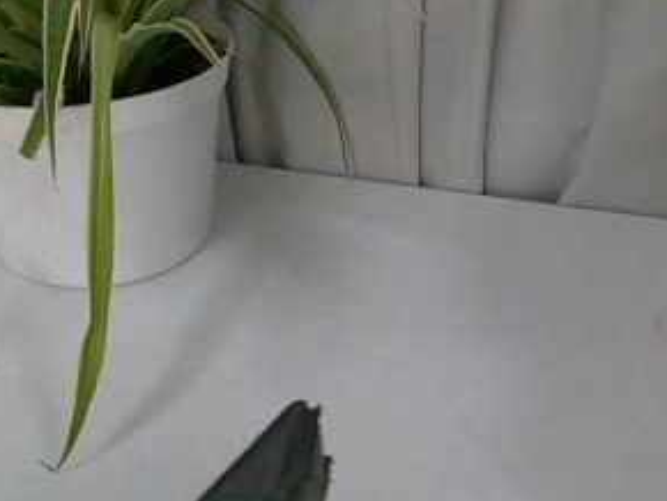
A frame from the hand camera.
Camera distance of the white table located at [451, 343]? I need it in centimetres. around 54.7 centimetres
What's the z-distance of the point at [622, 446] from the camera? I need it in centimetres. around 47.1 centimetres
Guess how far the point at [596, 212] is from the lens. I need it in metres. around 0.673 metres
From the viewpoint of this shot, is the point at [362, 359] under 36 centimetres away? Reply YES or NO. NO
